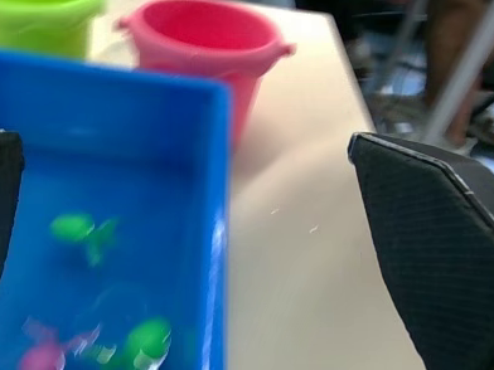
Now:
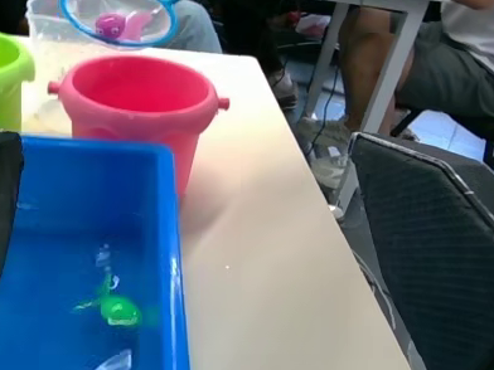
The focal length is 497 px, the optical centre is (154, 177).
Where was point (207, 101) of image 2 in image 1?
[272, 44]
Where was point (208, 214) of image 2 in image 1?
[263, 157]
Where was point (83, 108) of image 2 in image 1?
[151, 42]
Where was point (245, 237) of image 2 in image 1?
[297, 183]
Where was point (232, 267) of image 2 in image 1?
[281, 209]
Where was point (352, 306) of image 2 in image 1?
hidden
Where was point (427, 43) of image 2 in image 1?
out of view
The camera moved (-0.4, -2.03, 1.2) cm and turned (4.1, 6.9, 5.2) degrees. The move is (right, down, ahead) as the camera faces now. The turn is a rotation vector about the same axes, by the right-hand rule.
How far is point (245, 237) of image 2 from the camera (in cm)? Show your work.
In image 1: (297, 183)
Lens distortion: small
Corrected for the turn = (297, 183) rotated by (-4.1, -6.9, -5.2) degrees = (236, 208)
Disparity in y = 208 - 237 = -29 px
Pixels from centre = 208 - 177 = 31 px
Depth = (focal length · move down - pixels from centre · move ahead) / disparity = (497 · (-2.03) - 31 · 1.2) / (-29) = (-1008.91 - 37.2) / (-29) = -1046.11 / (-29) = 36.1 cm
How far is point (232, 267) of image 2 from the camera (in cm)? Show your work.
In image 1: (281, 209)
Lens distortion: small
Corrected for the turn = (281, 209) rotated by (-4.1, -6.9, -5.2) degrees = (223, 235)
Disparity in y = 235 - 267 = -32 px
Pixels from centre = 235 - 177 = 58 px
Depth = (focal length · move down - pixels from centre · move ahead) / disparity = (497 · (-2.03) - 58 · 1.2) / (-32) = (-1008.91 - 69.6) / (-32) = -1078.51 / (-32) = 33.7 cm
